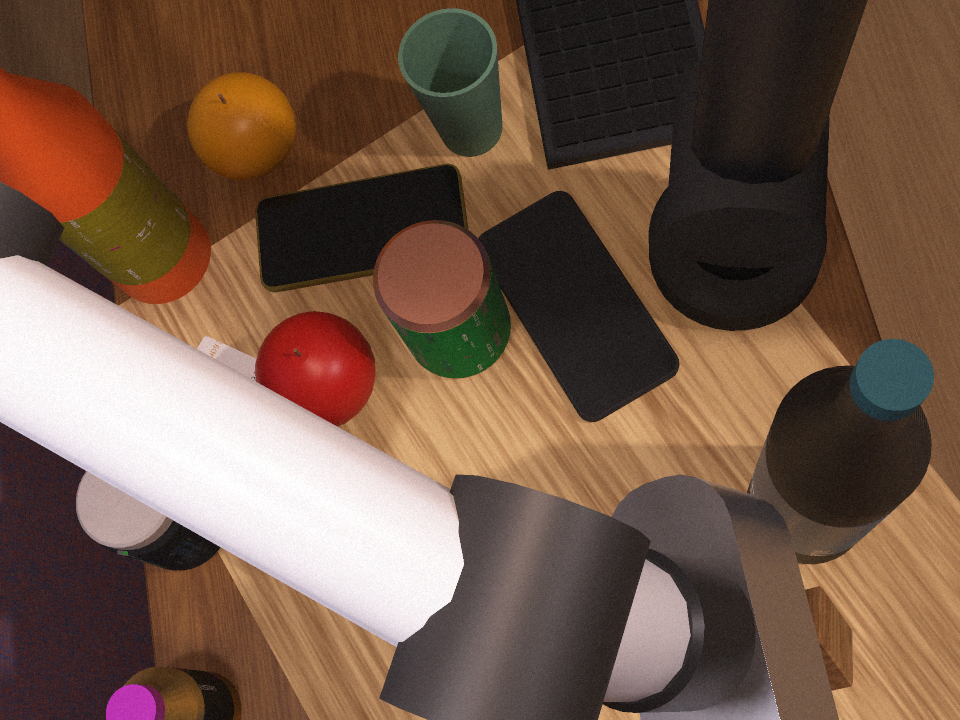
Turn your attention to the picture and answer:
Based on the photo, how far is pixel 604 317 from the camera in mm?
803

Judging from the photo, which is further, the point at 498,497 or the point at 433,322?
the point at 433,322

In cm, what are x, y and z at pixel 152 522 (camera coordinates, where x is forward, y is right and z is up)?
(70.9, -19.7, -9.8)

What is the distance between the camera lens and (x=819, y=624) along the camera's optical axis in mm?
538

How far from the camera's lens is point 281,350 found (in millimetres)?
761

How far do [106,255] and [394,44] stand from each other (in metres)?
0.28

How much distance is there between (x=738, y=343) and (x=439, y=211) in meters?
0.23

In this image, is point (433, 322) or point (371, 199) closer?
point (433, 322)

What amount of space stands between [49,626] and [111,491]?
464mm

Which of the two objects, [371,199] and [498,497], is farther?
[371,199]

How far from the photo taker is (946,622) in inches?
28.44

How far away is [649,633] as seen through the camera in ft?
1.28

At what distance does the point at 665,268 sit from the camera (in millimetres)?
778

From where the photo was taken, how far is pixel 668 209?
0.67m

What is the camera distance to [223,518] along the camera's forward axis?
1.181ft

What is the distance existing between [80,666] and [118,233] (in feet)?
1.88

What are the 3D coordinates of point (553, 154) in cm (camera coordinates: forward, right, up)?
(83.8, 5.2, 14.6)
